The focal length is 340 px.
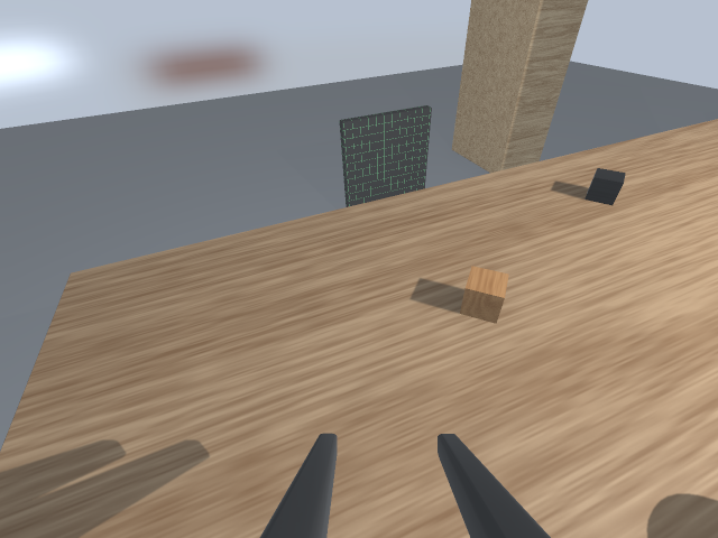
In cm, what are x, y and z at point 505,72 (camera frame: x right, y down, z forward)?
(80.5, -108.2, 189.1)

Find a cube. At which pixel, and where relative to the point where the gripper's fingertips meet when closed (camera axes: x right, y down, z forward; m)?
(484,294), offset (0.089, -0.048, 0.143)

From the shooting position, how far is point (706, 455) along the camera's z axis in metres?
0.206

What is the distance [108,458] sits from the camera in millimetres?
220

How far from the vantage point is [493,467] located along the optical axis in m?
0.206

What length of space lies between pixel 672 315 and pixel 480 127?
2.184 meters

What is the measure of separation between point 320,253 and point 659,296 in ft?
1.045

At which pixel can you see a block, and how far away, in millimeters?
(605,186), 415 millimeters

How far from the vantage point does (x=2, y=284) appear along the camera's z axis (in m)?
1.582

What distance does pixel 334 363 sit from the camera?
267 millimetres

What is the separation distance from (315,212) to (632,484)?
185.0cm

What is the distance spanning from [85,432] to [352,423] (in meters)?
0.182

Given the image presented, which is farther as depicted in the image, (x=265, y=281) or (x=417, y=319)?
(x=265, y=281)

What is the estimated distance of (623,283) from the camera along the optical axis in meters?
0.320

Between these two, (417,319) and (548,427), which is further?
(417,319)

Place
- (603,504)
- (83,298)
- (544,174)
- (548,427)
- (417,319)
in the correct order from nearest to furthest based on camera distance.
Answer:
(603,504) < (548,427) < (417,319) < (83,298) < (544,174)

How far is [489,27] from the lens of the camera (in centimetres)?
190.9

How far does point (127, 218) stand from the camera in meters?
1.993

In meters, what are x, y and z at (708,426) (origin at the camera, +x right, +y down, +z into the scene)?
(0.222, 0.100, 0.219)
